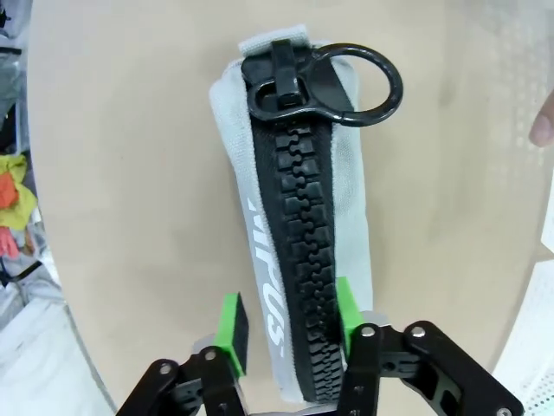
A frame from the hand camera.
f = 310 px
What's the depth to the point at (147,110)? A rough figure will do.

19 centimeters, roughly.

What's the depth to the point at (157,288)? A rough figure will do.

23 centimeters, roughly.

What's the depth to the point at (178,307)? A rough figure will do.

24 centimeters, roughly.

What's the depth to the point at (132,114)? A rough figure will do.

19 centimeters, roughly.

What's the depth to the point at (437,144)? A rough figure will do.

19 centimeters, roughly.

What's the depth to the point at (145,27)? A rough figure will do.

17 centimeters, roughly.

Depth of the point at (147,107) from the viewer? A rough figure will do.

Roughly 19 centimeters from the viewpoint.

